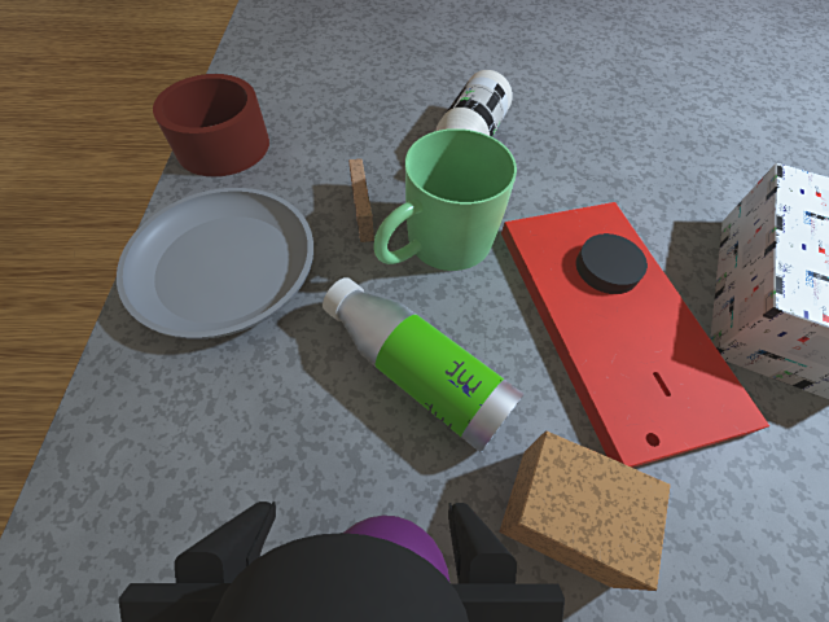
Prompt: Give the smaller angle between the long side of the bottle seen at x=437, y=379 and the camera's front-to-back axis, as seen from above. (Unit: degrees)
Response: 52 deg

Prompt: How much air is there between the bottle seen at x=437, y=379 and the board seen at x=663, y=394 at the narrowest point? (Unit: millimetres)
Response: 48 mm

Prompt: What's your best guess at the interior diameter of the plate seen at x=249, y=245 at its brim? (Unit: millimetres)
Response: 140 mm

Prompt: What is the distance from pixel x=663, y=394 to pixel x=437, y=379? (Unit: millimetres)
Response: 159 mm

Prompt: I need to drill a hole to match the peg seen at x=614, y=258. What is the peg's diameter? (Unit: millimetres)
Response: 51 mm

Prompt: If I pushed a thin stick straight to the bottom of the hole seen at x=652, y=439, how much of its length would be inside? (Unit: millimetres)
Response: 6 mm

